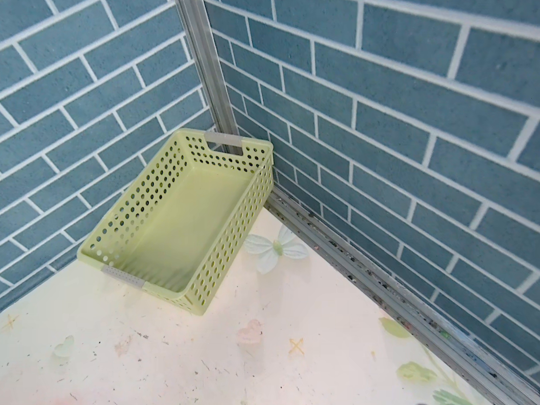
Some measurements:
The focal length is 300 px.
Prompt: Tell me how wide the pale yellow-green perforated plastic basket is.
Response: about 22.4 centimeters

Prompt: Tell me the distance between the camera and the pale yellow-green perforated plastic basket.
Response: about 55.3 centimeters

